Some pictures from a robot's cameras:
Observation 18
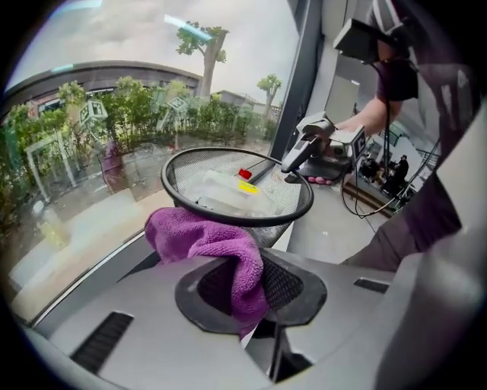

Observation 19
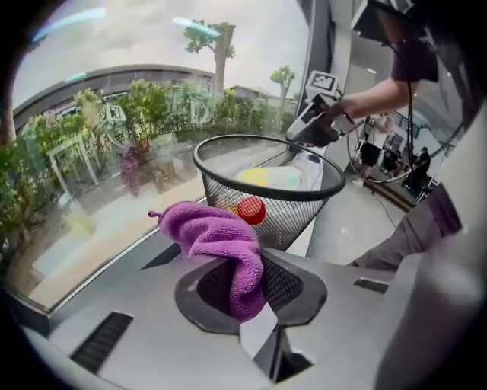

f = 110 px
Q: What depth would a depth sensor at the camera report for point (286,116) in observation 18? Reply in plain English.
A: The camera is 0.824 m from point (286,116) in observation 18.
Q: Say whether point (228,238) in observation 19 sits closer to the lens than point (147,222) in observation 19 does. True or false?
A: true
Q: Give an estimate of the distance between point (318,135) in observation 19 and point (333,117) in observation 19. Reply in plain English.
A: Looks like 0.055 m.
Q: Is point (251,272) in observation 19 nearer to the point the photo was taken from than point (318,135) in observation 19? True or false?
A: true
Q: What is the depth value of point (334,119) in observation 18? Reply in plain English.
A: Point (334,119) in observation 18 sits about 1.236 m away.
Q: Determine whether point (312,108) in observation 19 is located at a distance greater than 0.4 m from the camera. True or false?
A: false
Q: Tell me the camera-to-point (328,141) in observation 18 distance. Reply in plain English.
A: It's 0.194 m away.
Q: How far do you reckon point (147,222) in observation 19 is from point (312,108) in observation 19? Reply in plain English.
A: ~0.507 m
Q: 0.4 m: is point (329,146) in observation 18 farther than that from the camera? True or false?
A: false
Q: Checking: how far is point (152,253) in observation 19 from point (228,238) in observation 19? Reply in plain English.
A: Best guess: 0.266 m.
